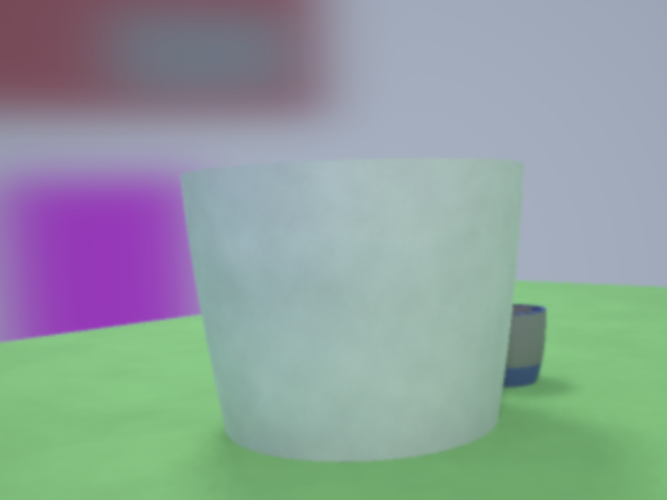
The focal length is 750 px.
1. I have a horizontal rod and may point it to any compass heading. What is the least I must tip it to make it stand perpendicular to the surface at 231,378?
9°
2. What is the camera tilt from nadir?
87°
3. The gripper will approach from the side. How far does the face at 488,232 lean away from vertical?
5°
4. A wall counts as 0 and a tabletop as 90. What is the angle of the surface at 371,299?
7°
